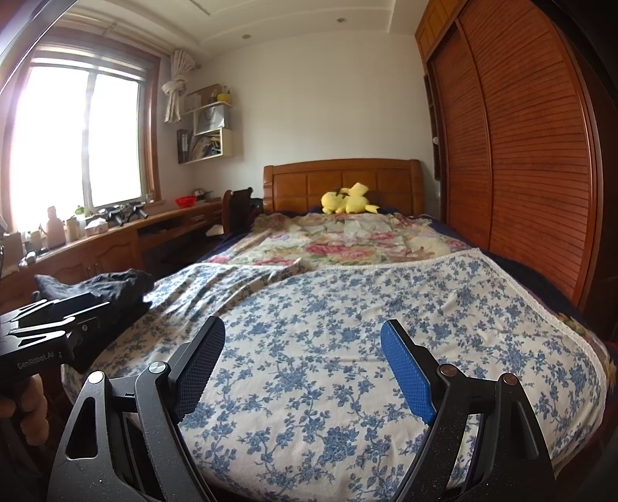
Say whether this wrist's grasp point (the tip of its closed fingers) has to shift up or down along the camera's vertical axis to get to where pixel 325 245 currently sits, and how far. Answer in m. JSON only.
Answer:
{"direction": "up", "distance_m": 0.094}

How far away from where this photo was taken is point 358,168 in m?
1.96

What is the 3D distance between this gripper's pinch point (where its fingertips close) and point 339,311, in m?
0.54

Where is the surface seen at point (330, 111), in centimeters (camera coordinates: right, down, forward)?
(26.0, -134.2, 189.7)

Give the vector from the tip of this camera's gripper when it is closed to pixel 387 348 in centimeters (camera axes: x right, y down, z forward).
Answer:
(4.3, 1.1, -1.8)

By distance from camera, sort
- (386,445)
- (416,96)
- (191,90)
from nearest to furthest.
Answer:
(386,445) < (416,96) < (191,90)

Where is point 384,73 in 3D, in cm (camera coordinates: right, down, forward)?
(77.5, -172.6, 166.4)

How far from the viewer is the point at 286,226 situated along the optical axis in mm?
1748

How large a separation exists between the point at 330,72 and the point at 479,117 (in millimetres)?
1536

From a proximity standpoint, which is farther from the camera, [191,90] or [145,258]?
[191,90]

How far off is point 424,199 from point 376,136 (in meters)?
0.71

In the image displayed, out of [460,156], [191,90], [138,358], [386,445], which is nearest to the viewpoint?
[386,445]

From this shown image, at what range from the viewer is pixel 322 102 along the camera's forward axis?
1884 millimetres

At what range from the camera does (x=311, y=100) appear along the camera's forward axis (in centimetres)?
189.7

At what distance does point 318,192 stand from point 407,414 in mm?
1940

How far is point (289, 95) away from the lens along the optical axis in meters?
1.91

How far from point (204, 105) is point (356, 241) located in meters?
1.94

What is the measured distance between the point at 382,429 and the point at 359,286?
0.54 metres

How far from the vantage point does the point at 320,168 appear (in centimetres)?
202.9

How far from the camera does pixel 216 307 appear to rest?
69.5 cm

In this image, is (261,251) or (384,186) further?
(384,186)

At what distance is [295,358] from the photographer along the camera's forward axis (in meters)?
0.47

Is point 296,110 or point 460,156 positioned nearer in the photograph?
point 460,156

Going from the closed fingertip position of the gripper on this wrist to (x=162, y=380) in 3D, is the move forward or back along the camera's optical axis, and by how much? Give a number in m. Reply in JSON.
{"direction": "back", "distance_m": 0.061}

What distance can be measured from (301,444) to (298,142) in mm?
2231

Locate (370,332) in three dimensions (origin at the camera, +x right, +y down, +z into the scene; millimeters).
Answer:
(160, 180, 527)

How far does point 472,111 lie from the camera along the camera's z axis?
0.89 m
